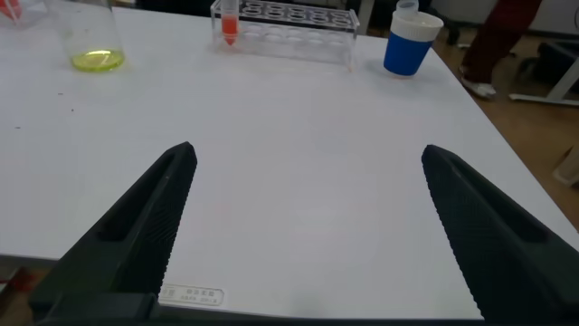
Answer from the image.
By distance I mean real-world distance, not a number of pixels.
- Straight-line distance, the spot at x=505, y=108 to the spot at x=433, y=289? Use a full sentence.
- The actual distance between the spot at x=505, y=108 and the spot at x=433, y=289 is close to 223.9cm.
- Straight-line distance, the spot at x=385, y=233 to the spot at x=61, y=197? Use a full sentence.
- The actual distance between the spot at x=385, y=233 and the spot at x=61, y=197 is close to 29.9cm.
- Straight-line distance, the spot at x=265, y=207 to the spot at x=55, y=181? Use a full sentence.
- The actual distance between the spot at x=265, y=207 and the spot at x=55, y=181 is close to 20.2cm.
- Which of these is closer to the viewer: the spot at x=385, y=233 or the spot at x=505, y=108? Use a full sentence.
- Comparing the spot at x=385, y=233 with the spot at x=505, y=108, the nearer to the camera is the spot at x=385, y=233.
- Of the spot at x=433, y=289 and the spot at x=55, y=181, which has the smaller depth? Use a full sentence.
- Between the spot at x=433, y=289 and the spot at x=55, y=181, the lens is nearest to the spot at x=433, y=289.
